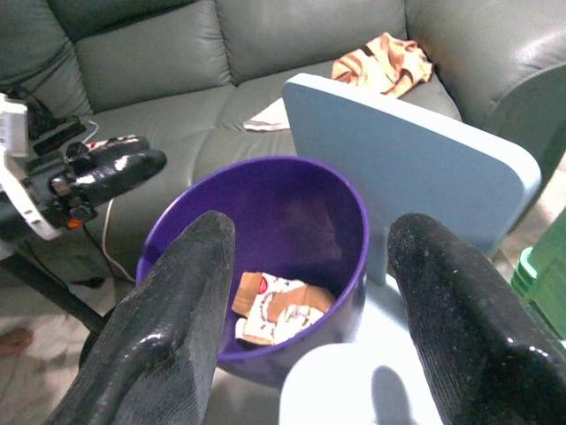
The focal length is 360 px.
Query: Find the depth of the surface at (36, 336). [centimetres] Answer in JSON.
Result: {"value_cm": 116.2}
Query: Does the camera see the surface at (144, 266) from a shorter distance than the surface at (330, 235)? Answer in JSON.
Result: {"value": true}
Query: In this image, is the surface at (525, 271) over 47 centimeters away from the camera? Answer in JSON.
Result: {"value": true}
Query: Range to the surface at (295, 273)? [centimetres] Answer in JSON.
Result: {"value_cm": 65.4}
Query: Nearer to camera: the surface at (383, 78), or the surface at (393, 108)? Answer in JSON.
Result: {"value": "surface at (393, 108)"}
